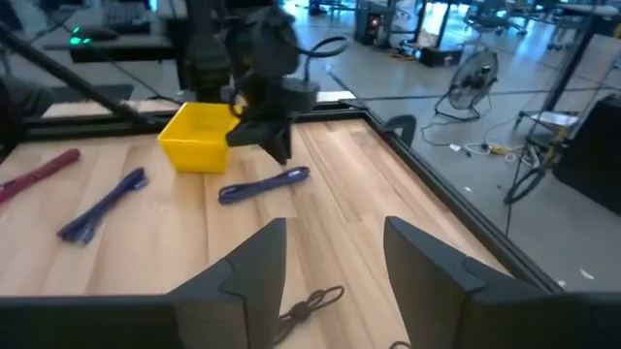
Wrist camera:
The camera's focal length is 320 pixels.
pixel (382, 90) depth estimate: 3.37 m
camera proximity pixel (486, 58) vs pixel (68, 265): pixel (68, 265)
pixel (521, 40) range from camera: 5.19 m
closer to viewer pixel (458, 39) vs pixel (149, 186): pixel (149, 186)
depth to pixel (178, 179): 0.54 m
